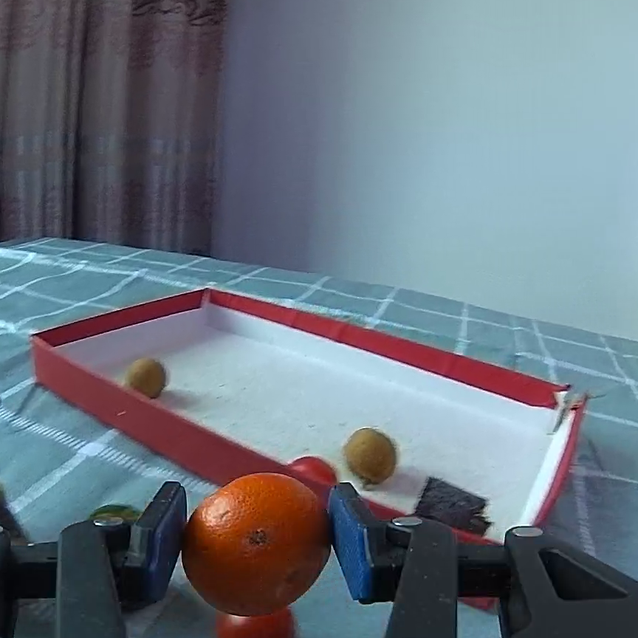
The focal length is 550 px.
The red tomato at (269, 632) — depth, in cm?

16.8

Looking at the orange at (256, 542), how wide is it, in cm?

3.7

